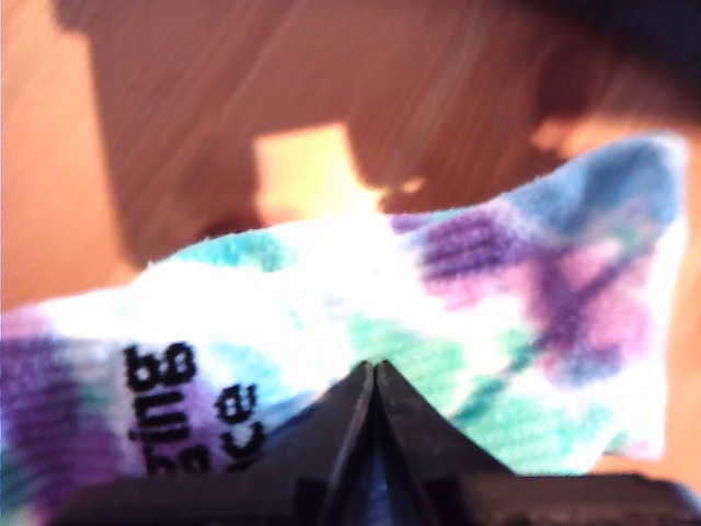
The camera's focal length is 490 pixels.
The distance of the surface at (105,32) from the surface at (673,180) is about 15.6 cm.
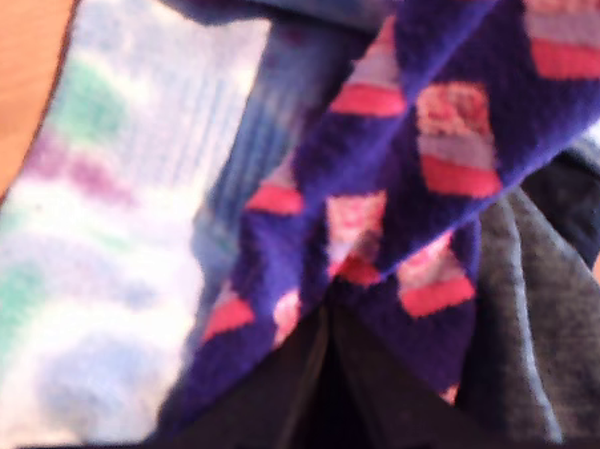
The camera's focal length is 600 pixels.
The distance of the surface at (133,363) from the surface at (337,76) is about 7.6 cm.
